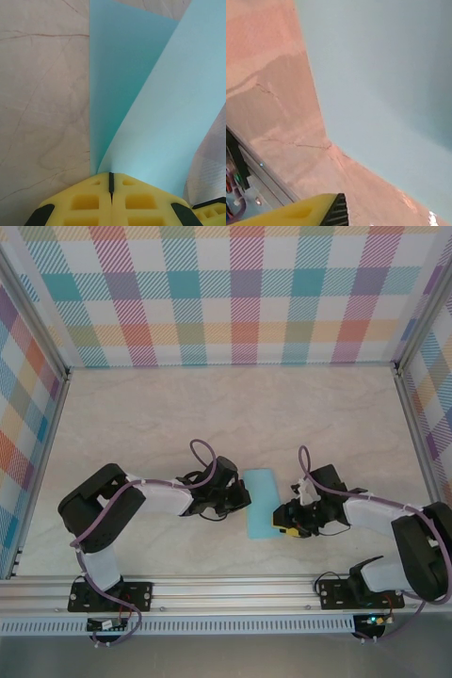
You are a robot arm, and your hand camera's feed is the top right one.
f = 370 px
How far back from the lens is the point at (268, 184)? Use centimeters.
36.3 cm
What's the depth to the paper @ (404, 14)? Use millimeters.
89 mm
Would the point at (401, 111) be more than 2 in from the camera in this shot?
yep
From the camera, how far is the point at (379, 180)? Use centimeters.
14.9 cm
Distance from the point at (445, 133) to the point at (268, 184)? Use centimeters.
28.7 cm
